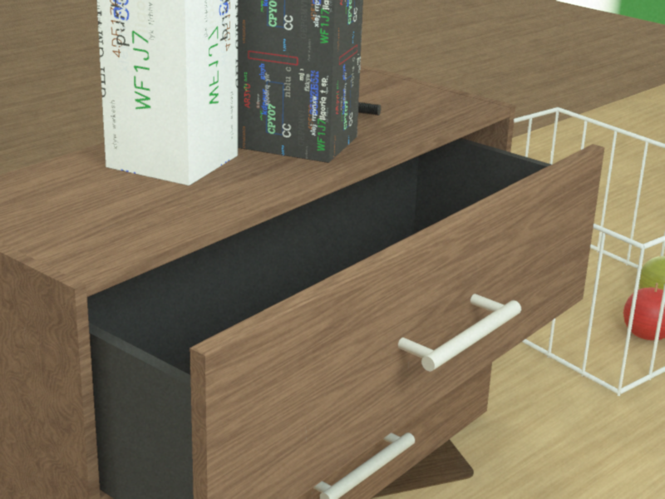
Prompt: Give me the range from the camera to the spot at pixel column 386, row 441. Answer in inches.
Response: about 39.0 inches

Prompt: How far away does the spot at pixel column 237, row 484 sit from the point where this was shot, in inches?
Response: about 27.1 inches

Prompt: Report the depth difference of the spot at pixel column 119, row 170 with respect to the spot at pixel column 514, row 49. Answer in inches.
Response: about -164.8 inches

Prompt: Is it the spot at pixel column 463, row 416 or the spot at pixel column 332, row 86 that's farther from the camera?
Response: the spot at pixel column 463, row 416

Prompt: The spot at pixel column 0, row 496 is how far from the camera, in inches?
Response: about 32.1 inches

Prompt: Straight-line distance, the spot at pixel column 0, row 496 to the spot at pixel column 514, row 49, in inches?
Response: about 175.9 inches

